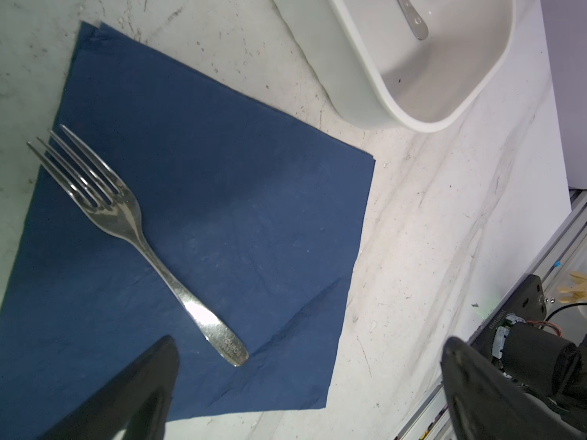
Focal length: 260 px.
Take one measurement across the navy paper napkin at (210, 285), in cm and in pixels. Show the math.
Actual size ≈ 20.4 cm
Endpoints: (24, 229), (341, 326)
Size in the image = √((341 − 24)² + (326 − 229)²) = 332 px
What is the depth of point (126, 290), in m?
0.150
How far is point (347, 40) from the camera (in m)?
0.143
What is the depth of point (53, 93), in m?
0.134
